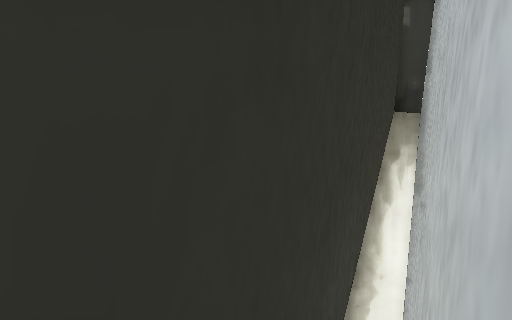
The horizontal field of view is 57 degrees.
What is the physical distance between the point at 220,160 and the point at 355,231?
1529 millimetres

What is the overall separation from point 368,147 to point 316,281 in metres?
1.049

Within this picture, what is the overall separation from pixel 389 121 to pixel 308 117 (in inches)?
113.42

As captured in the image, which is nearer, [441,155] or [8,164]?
[8,164]

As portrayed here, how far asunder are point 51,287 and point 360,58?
4.192ft

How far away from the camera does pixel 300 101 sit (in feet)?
2.404

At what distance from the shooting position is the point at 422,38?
3771mm

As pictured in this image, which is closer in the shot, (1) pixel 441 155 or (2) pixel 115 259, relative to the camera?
(2) pixel 115 259

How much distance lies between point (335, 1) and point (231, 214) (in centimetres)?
58.6

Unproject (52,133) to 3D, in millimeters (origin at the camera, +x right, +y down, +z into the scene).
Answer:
(-102, -13, 235)

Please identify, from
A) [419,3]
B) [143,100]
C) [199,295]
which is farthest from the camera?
[419,3]

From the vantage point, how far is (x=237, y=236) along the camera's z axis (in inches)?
20.52

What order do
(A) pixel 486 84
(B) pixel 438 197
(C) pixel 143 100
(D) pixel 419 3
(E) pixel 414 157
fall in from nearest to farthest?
(C) pixel 143 100 < (A) pixel 486 84 < (B) pixel 438 197 < (E) pixel 414 157 < (D) pixel 419 3

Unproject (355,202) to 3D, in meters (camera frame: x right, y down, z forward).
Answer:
(0.371, 0.158, 1.751)

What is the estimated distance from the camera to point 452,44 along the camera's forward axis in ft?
2.734

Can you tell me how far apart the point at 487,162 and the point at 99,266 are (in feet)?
0.851

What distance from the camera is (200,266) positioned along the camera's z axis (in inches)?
17.02

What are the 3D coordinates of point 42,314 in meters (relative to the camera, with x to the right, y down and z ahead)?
(-0.110, 0.080, 0.243)

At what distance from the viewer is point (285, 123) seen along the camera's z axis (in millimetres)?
662

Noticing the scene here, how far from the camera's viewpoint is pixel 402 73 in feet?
12.893

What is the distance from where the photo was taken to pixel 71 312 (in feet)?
0.869

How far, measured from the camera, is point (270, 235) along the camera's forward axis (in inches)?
25.74

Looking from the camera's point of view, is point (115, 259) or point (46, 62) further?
point (115, 259)
